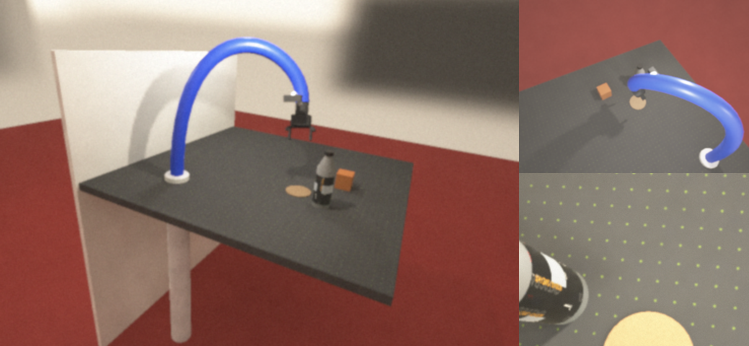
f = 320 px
distance from camera to pixel (683, 244)? Roughly is fine. Tell me briefly.
34 centimetres.
what is the distance from camera to pixel (540, 207) minus the distance to pixel (697, 301)
Roughly is fine. Tell me briefly.
The gap is 6 centimetres.
Is it pixel (721, 225) or pixel (553, 299) that's farther from the camera? Tell me briefly.
Pixel (721, 225) lies farther out.
